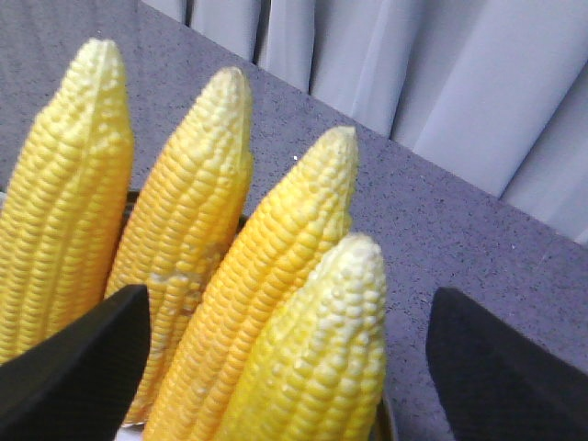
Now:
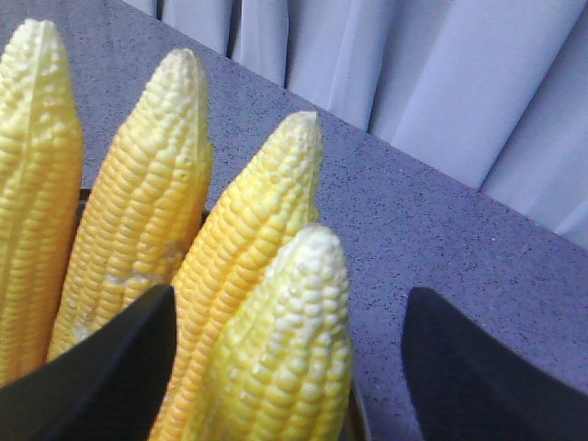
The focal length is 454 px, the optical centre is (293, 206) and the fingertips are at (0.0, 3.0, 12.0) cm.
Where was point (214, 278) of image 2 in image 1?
[253, 279]
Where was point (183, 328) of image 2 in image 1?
[222, 324]
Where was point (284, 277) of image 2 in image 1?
[327, 281]
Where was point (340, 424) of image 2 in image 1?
[372, 418]
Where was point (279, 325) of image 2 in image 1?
[322, 324]
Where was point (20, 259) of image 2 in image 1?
[72, 256]
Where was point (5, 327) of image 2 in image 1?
[53, 319]
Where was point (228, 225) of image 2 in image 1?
[268, 230]
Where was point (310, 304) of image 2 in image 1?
[352, 306]
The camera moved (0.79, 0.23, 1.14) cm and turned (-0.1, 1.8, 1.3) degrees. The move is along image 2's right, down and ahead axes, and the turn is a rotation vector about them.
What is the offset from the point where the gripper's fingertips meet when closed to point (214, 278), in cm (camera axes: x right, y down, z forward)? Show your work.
In image 1: (253, 279)
Lens distortion: small
Corrected for the turn = (253, 279) rotated by (0.1, -1.8, -1.3) degrees = (240, 279)
Shift in x = 240 − 214 = 26 px
Pixels from centre = 240 − 293 = -53 px
Depth = (focal length × move right − pixels from centre × move ahead) ÷ shift = (454 × 0.79 − (-53) × 1.14) ÷ 26 = (358.66 − (-60.42)) ÷ 26 = 419.08 ÷ 26 = 16.1 cm
Right of the camera = (x − centre x) × depth ÷ focal length = (214 − 293) × 16.1 ÷ 454 = -2.8 cm
Down from the camera = (y − centre y) × depth ÷ focal length = (278 − 206) × 16.1 ÷ 454 = 2.6 cm
Offset = (right, down, depth) − fingertips = (-2.8, 2.6, 16.1) − (0.0, 3.0, 12.0) = (-2.8, -0.4, 4.1) cm
If I closed now, would that point be between the fingertips? no
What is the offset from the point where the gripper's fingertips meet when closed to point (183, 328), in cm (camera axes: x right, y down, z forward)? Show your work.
In image 1: (222, 324)
Lens distortion: small
Corrected for the turn = (222, 324) rotated by (0.1, -1.8, -1.3) degrees = (210, 326)
Shift in x = 210 − 183 = 27 px
Pixels from centre = 210 − 293 = -83 px
Depth = (focal length × move right − pixels from centre × move ahead) ÷ shift = (454 × 0.79 − (-83) × 1.14) ÷ 27 = (358.66 − (-94.62)) ÷ 27 = 453.28 ÷ 27 = 16.8 cm
Right of the camera = (x − centre x) × depth ÷ focal length = (183 − 293) × 16.8 ÷ 454 = -4.1 cm
Down from the camera = (y − centre y) × depth ÷ focal length = (328 − 206) × 16.8 ÷ 454 = 4.5 cm
Offset = (right, down, depth) − fingertips = (-4.1, 4.5, 16.8) − (0.0, 3.0, 12.0) = (-4.1, 1.5, 4.8) cm
If I closed now, would that point be between the fingertips? no
